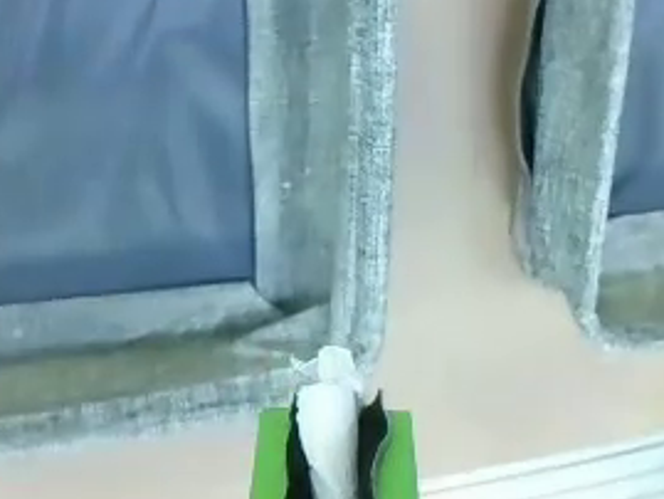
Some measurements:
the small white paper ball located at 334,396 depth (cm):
14.0
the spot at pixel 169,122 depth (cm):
36.0
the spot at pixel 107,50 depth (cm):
34.2
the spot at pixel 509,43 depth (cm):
38.4
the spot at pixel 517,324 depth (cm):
45.4
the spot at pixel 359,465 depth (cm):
13.8
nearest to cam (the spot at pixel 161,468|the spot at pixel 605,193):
spot at pixel 605,193
